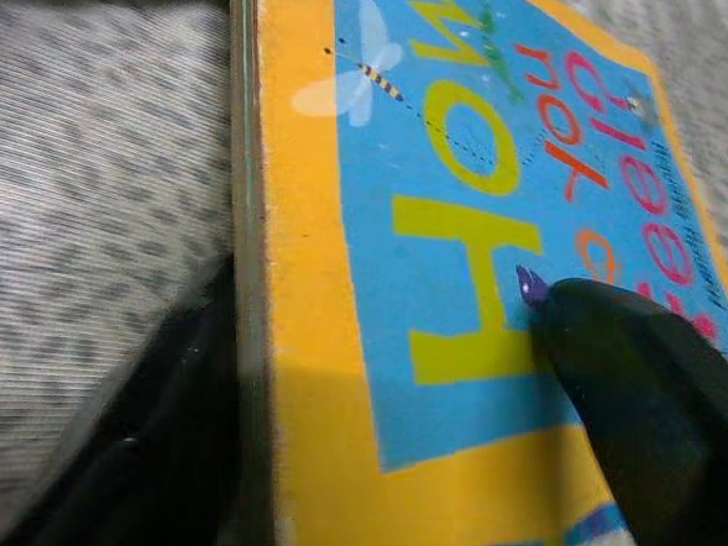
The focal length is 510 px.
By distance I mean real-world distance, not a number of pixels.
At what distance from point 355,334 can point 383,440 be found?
17 millimetres

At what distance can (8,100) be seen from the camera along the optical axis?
8.9cm

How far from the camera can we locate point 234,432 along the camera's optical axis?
7.4 centimetres

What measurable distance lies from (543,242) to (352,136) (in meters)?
0.052

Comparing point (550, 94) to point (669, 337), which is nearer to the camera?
point (669, 337)

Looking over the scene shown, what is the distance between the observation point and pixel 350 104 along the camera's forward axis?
9.6cm

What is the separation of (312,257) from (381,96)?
0.041 meters

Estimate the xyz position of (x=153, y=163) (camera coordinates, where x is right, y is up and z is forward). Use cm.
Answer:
(-3.9, 2.0, 9.4)

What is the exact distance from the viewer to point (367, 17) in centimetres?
10.5

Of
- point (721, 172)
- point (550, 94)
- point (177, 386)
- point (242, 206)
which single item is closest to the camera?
point (177, 386)

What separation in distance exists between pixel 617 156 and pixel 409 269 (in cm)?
9.8

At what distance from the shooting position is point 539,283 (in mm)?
109

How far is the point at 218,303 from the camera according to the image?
7.4 centimetres

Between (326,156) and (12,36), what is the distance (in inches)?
2.43

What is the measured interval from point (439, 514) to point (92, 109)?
0.310 feet

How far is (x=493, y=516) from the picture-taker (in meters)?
0.085

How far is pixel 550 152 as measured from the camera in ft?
0.423

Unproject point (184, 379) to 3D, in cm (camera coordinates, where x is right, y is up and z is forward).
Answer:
(-2.4, -1.4, 6.7)

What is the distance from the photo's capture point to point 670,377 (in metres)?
0.066

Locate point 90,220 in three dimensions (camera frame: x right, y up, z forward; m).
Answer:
(-0.048, 0.009, 0.089)

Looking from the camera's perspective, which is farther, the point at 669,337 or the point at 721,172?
the point at 721,172

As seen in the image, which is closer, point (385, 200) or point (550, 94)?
point (385, 200)

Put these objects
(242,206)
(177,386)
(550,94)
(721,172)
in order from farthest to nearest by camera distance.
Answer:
(721,172) > (550,94) > (242,206) > (177,386)
